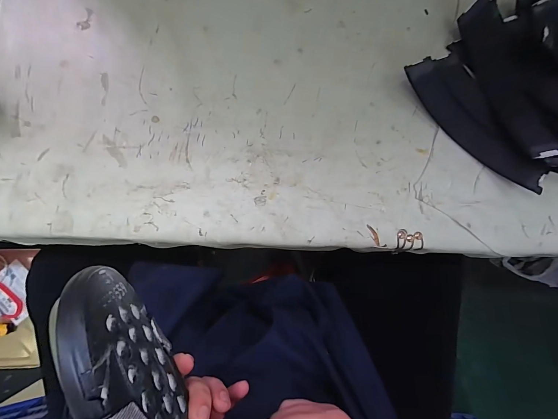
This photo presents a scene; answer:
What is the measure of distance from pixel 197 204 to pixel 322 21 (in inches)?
10.06

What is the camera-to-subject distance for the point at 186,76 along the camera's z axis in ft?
1.031

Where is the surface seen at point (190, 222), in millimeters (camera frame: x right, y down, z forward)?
(-90, 14, 292)

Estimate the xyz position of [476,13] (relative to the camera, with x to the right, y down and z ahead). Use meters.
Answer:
(0.220, -0.217, 0.309)

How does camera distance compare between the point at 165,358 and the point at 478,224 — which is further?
the point at 478,224

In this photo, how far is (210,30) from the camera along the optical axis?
32.3 centimetres

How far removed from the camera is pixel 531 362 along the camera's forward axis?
1001mm

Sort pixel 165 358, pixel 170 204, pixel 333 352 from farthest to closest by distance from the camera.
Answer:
pixel 333 352
pixel 170 204
pixel 165 358

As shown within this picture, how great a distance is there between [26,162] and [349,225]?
34.0 centimetres

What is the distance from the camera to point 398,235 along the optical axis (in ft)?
0.990

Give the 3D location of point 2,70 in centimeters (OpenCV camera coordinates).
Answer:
(-28.7, -14.4, 30.4)

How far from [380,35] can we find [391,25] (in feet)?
0.069

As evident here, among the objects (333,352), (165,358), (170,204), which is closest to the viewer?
(165,358)

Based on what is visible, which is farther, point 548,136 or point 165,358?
point 548,136

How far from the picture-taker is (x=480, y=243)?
0.304m

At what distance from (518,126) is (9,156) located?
54.4cm

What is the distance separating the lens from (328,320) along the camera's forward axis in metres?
0.403

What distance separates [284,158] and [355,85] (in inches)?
4.73

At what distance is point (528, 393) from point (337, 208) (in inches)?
55.44

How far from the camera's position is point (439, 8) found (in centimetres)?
34.5

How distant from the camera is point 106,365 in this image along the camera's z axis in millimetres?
151

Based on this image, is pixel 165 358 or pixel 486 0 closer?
pixel 165 358

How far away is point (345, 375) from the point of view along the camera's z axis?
0.346m
